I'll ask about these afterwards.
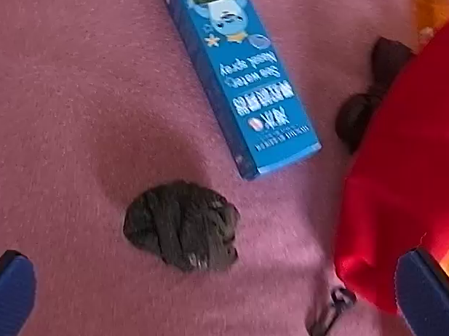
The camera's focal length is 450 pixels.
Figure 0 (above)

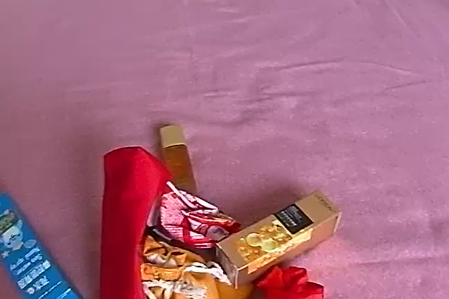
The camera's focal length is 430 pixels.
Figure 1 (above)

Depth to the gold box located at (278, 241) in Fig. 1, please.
Looks like 14.8 inches.
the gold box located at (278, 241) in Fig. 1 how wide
Approximately 1.7 inches.
